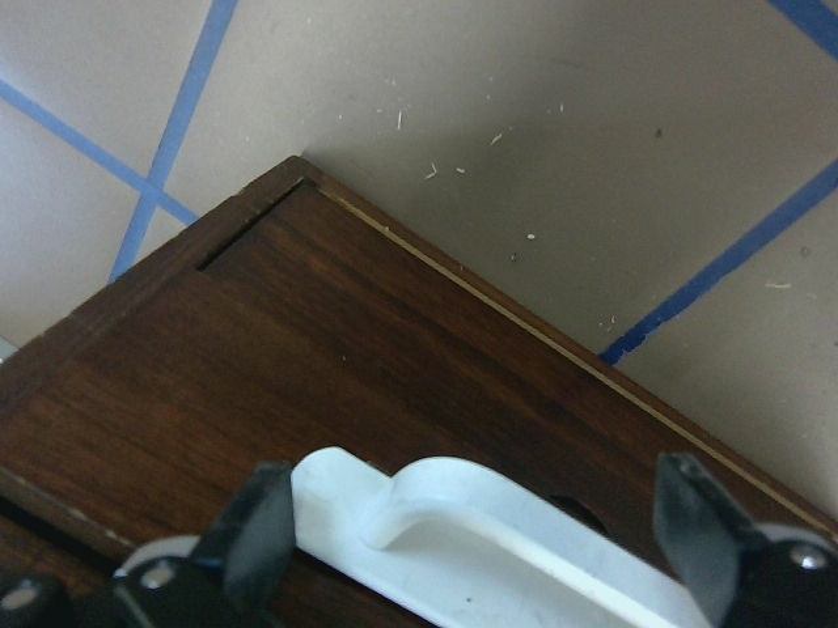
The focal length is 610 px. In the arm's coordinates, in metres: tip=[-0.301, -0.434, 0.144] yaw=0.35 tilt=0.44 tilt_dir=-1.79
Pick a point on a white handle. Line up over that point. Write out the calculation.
White handle: pixel (498, 537)
Spot straight below the gripper: (473, 461)
Error right in the image ≈ 0.011 m
Error up in the image ≈ -0.003 m
Image right, in the arm's axes = (cos(yaw), sin(yaw)) = (cos(0.35), sin(0.35)) = (0.939, 0.343)
Image up, in the arm's axes = (-sin(yaw), cos(yaw)) = (-0.343, 0.939)
Move = error right × image right + error up × image up = 0.011 × (0.939, 0.343) + (-0.003) × (-0.343, 0.939) = (0.011, 0.001) m
Goal = tip + move = (-0.301, -0.434) + (0.011, 0.001) = (-0.290, -0.433) m
Distance to move = √(0.011² + 0.001²) = 0.011 m
Lined up to begin with (within 0.02 m)? 0.011 < 0.02, so yes
